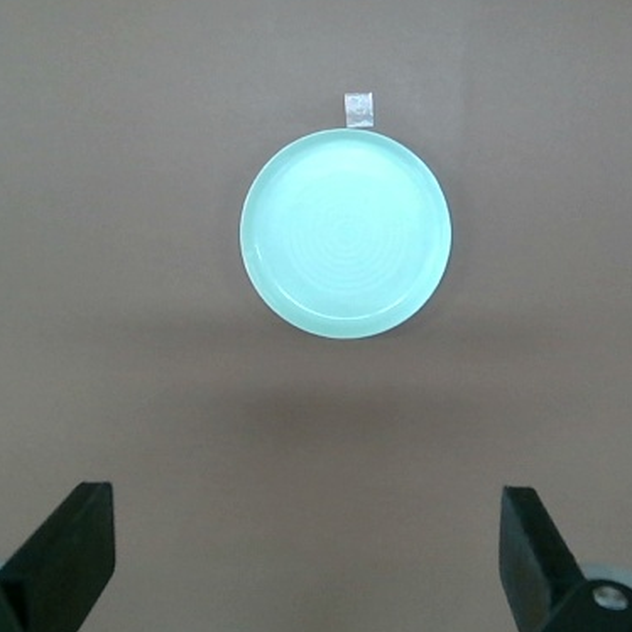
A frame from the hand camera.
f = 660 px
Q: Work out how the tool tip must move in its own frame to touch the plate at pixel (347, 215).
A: Right by 0.7 cm, then up by 5.8 cm, then forward by 43.5 cm
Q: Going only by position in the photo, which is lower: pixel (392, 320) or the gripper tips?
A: The gripper tips
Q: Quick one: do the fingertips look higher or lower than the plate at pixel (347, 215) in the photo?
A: Lower
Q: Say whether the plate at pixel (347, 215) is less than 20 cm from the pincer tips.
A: No
